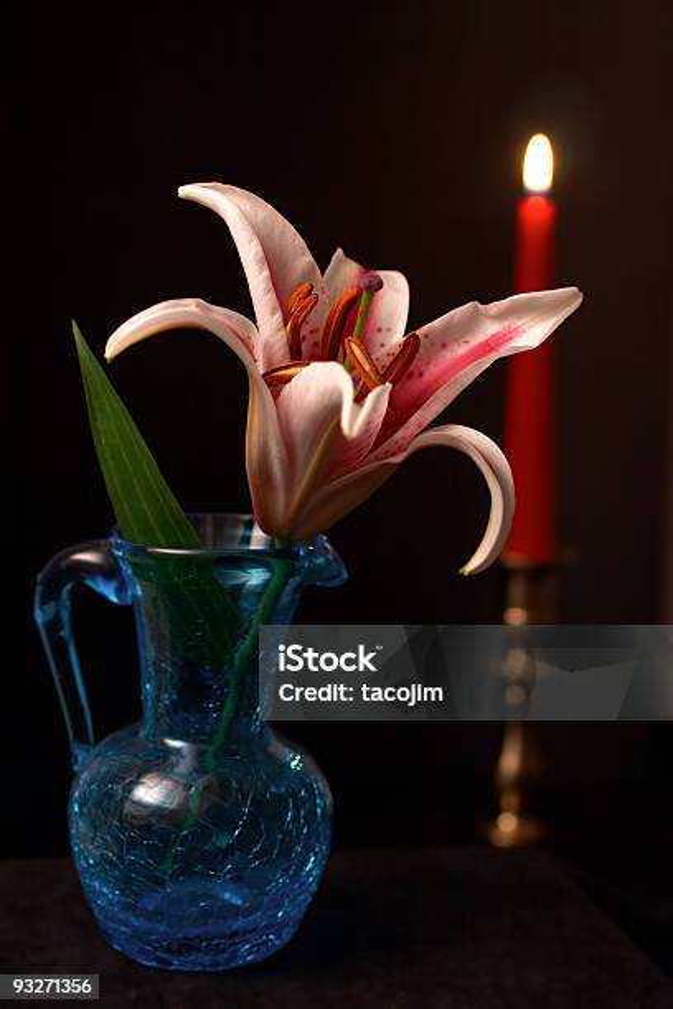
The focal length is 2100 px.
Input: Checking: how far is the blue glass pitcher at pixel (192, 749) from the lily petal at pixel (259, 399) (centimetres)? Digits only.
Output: 11.0
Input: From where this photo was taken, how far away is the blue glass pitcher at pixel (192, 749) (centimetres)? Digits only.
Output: 62.5
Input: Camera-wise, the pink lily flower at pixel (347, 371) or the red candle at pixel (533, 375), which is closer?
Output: pink lily flower
